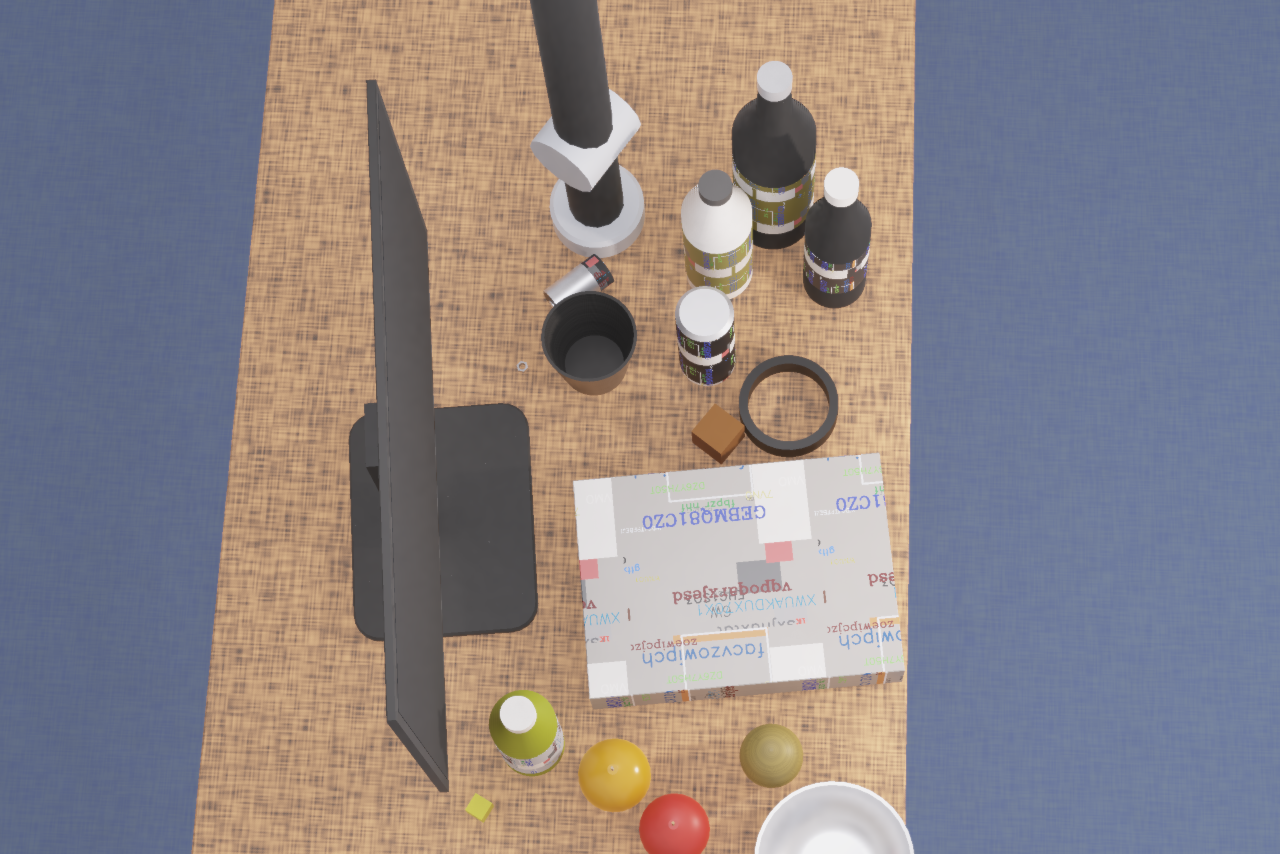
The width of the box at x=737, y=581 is 0.28 meters.
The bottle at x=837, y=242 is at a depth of 2.23 meters.
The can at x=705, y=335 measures 0.05 meters across.
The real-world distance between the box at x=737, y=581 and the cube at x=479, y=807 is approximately 0.31 meters.
